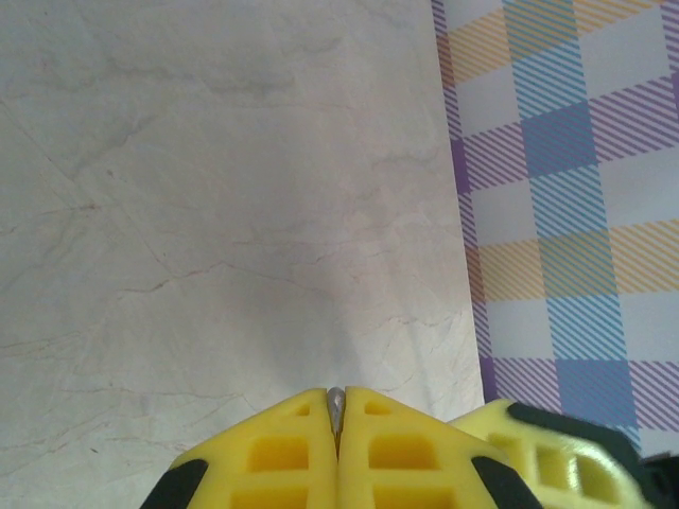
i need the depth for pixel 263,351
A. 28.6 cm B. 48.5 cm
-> A. 28.6 cm
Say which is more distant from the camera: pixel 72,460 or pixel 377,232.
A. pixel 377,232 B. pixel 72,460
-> A. pixel 377,232
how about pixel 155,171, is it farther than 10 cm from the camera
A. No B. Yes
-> B. Yes
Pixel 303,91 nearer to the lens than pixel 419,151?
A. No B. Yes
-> B. Yes
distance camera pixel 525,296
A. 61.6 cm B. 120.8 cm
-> A. 61.6 cm
